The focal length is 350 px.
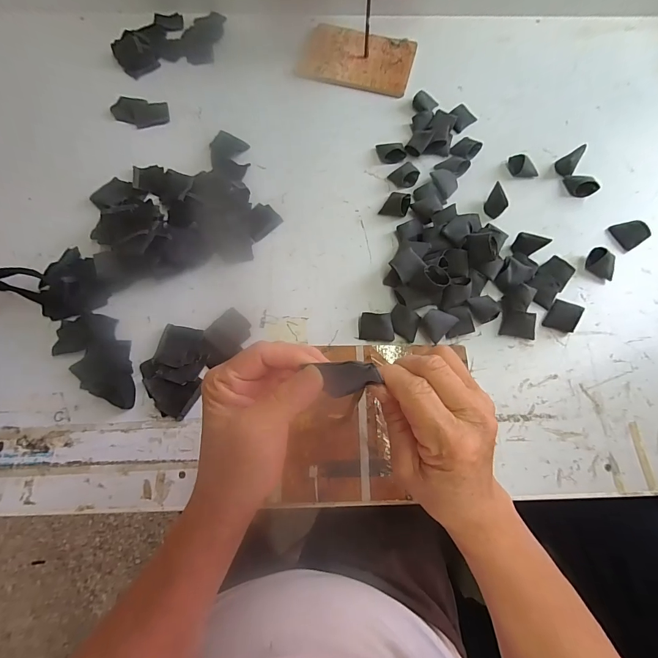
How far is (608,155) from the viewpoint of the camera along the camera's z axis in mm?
586

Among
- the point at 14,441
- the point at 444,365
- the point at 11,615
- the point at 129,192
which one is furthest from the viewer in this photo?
the point at 11,615

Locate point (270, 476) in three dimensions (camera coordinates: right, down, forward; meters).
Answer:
(-0.036, 0.092, 0.221)

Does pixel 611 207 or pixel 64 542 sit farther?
pixel 64 542

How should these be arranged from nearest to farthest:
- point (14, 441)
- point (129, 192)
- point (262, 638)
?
1. point (262, 638)
2. point (14, 441)
3. point (129, 192)

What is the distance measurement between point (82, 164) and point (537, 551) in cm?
73.9

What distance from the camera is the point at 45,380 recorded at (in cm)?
43.7

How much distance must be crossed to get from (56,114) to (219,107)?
26.6 cm

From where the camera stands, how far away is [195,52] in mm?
650

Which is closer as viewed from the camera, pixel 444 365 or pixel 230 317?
pixel 444 365

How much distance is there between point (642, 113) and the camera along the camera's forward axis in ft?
2.011

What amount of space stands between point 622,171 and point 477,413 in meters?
0.625

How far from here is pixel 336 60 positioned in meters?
0.637

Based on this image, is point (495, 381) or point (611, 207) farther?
point (611, 207)

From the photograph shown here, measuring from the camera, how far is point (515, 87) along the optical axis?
64.0 cm

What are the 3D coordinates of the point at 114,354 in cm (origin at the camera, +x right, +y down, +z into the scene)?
(-25.5, 3.1, 41.9)

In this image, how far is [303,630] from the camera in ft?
1.058

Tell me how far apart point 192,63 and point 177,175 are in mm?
264

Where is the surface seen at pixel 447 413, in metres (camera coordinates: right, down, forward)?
(0.065, 0.046, 0.194)

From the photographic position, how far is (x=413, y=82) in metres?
0.644

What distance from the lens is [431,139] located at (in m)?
0.547

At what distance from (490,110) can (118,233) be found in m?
0.628

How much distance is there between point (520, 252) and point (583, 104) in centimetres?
37.3
